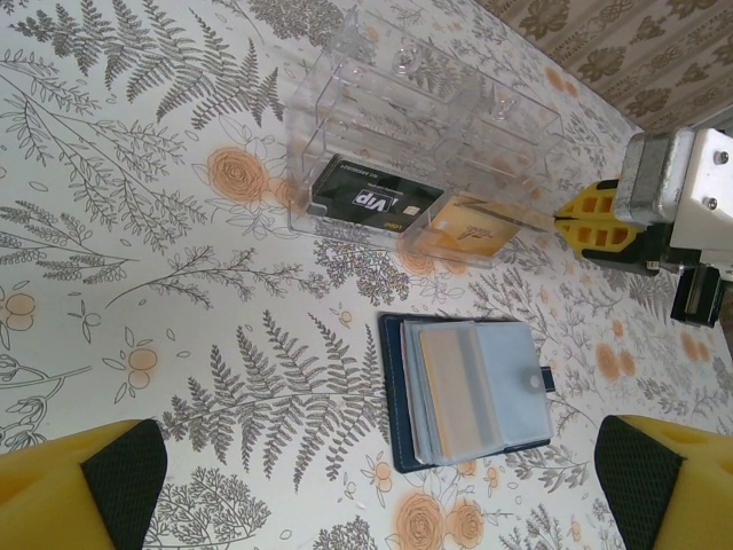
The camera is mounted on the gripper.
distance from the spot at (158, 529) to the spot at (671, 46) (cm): 86.2
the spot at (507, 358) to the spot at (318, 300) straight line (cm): 16.1
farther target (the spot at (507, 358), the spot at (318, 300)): spot at (507, 358)
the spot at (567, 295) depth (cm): 46.2
